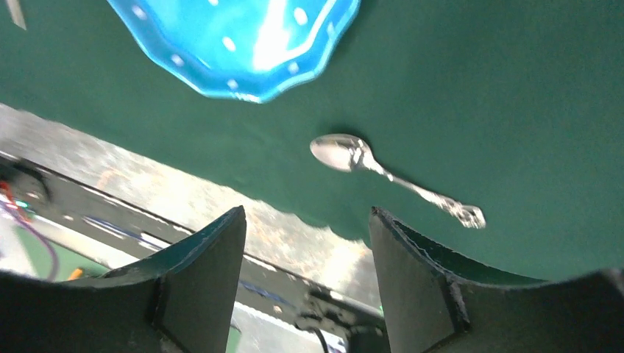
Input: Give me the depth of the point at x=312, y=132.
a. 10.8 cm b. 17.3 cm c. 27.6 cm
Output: c
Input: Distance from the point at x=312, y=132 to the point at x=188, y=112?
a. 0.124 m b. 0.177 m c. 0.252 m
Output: a
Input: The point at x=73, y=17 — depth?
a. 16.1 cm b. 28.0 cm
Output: b
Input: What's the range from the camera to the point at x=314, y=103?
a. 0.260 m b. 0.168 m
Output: a
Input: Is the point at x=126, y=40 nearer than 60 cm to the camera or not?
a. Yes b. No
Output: a
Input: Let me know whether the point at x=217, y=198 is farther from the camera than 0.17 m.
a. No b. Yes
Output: b
